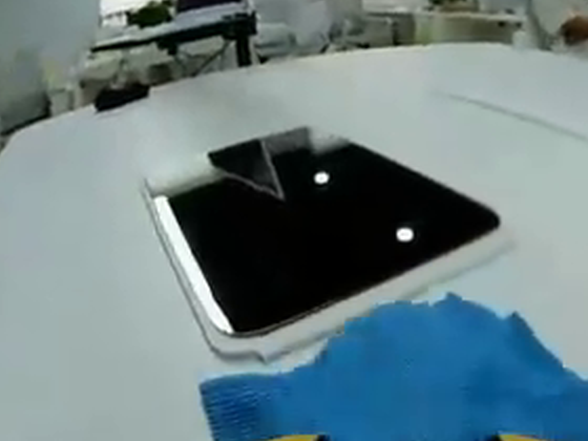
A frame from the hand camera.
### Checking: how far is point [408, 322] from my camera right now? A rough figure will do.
13 centimetres

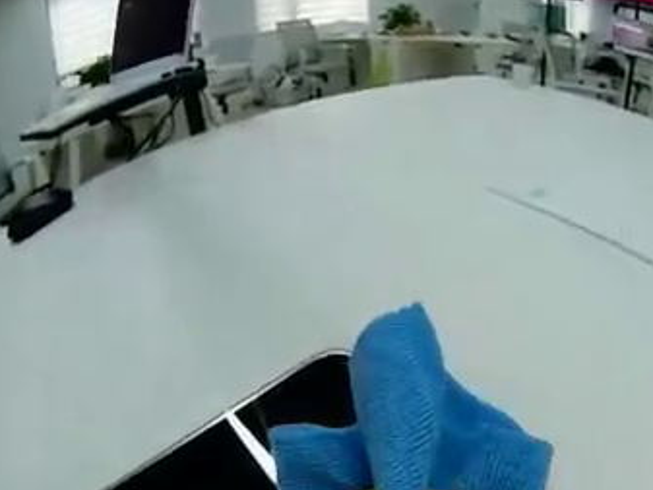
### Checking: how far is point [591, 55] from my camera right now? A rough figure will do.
366 centimetres

